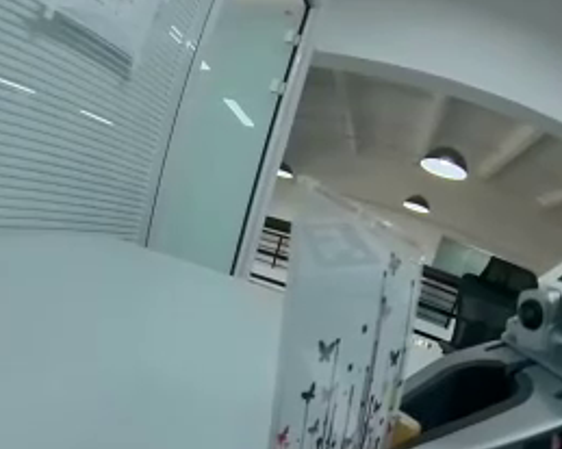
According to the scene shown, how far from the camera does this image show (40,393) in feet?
0.53

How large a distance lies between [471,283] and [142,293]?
1.79 meters

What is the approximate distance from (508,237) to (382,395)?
563.6cm

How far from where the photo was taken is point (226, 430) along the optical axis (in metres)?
0.18

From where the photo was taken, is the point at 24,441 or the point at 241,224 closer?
the point at 24,441

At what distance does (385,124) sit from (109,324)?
4.74 metres

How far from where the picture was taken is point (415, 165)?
5.12 meters

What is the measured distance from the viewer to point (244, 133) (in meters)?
1.81

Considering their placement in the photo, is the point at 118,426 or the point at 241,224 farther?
the point at 241,224

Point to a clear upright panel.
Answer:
[337,367]

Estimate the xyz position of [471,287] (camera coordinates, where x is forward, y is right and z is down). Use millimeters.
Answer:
(1686, 1063, 287)

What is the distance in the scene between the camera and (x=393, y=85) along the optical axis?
3860 mm

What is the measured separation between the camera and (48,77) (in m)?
0.68

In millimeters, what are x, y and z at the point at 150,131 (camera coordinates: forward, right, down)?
(1062, -405, -315)

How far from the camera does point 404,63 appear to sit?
211.4 centimetres

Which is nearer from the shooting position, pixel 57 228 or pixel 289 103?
pixel 57 228

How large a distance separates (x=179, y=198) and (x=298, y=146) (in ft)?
14.46

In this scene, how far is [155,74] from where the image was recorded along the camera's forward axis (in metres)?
1.02
